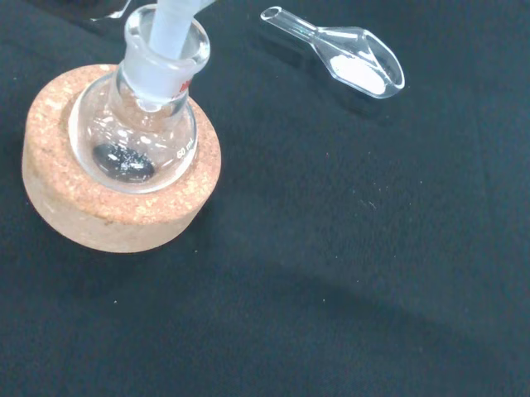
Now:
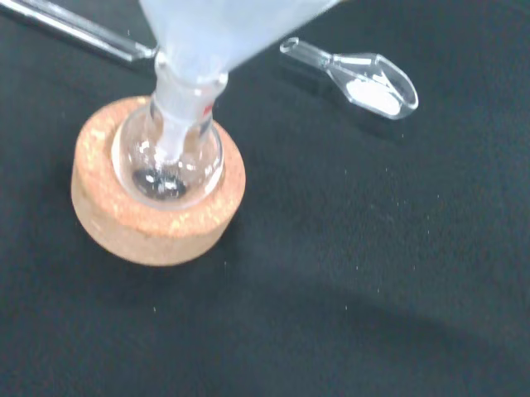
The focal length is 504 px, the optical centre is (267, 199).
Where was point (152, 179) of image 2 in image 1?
[115, 158]
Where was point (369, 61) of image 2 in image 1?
[356, 36]
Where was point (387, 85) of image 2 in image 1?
[373, 62]
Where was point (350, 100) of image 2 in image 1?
[334, 76]
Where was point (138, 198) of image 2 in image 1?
[98, 179]
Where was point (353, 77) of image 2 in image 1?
[338, 52]
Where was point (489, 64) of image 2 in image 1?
[475, 44]
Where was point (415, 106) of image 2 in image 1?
[401, 86]
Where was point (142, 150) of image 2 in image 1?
[104, 124]
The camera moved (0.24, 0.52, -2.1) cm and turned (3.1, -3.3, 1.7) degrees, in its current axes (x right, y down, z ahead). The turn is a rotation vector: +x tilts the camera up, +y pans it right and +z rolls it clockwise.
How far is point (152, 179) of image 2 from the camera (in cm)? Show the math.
In image 1: (115, 158)
Lens distortion: small
Corrected for the turn = (115, 158) rotated by (-3.1, 3.3, -1.7) degrees = (146, 190)
Parallax in y = 190 - 179 = 11 px
Pixels from centre = 190 - 199 = -9 px
Depth = (focal length * move down - pixels from centre * move ahead) / parallax = (504 * 0.52 - (-9) * (-2.1)) / 11 = (262.08 - 18.9) / 11 = 243.18 / 11 = 22.1 cm
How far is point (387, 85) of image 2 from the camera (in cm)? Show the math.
In image 1: (373, 62)
Lens distortion: small
Corrected for the turn = (373, 62) rotated by (-3.1, 3.3, -1.7) degrees = (398, 86)
Parallax in x = 398 - 387 = 11 px
Pixels from centre = 398 - 267 = 131 px
Depth = (focal length * move right - pixels from centre * move ahead) / parallax = (504 * 0.24 - 131 * (-2.1)) / 11 = (120.96 - (-275.1)) / 11 = 396.06 / 11 = 36.0 cm
